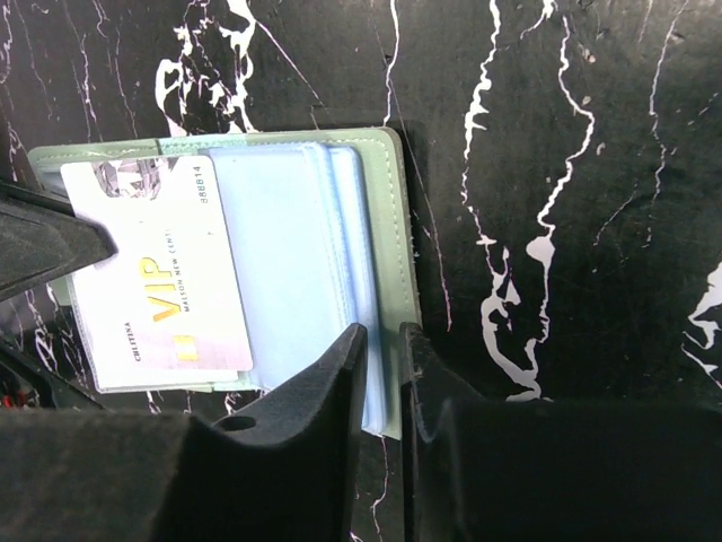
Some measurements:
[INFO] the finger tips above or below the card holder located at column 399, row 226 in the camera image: below
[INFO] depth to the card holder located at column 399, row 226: 13.9 centimeters
